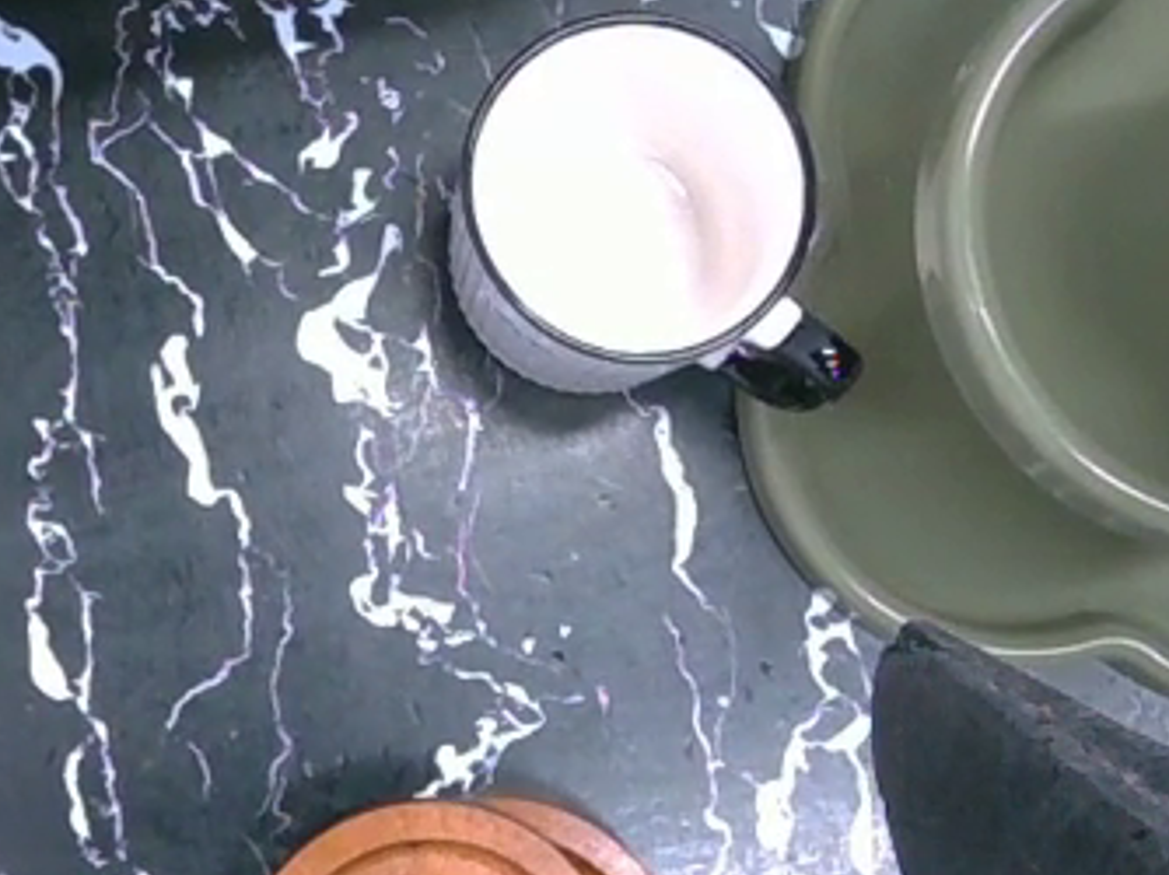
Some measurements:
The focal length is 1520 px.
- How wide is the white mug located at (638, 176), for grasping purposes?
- 0.089 m.
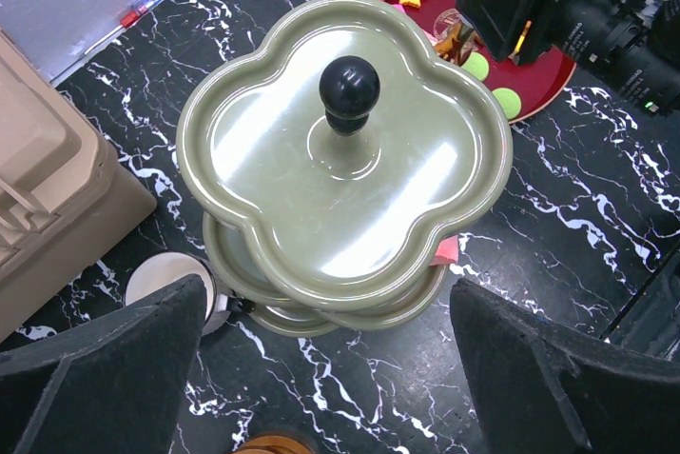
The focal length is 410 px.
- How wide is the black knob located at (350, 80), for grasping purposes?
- 0.028 m.
